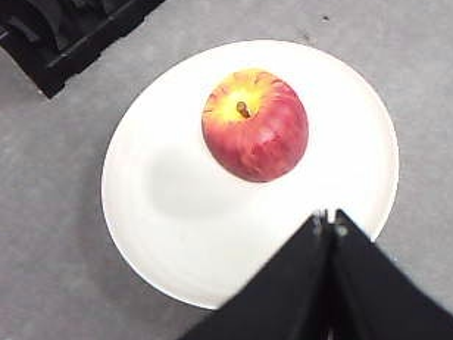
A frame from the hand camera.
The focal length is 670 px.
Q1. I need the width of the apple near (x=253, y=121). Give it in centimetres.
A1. 7.8 cm

